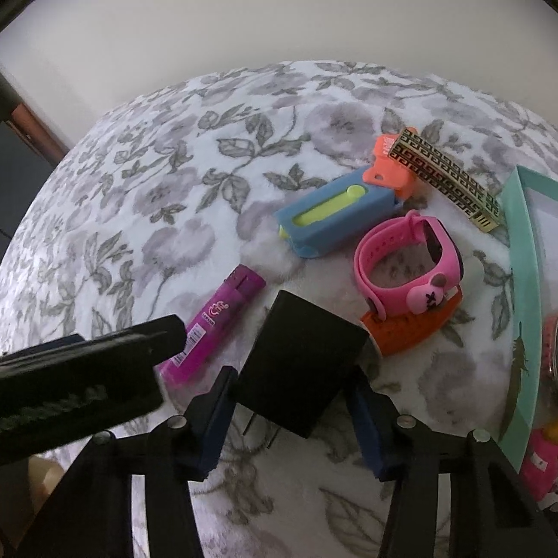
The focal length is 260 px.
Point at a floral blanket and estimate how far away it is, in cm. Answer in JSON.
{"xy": [207, 180], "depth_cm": 19.6}
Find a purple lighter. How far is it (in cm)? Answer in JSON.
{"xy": [215, 326], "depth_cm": 13.6}
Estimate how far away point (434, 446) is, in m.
0.062
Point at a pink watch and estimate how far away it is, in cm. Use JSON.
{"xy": [407, 266], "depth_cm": 13.4}
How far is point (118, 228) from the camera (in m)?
0.206
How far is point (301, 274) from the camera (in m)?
0.147
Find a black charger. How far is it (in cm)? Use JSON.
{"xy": [296, 360], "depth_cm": 10.6}
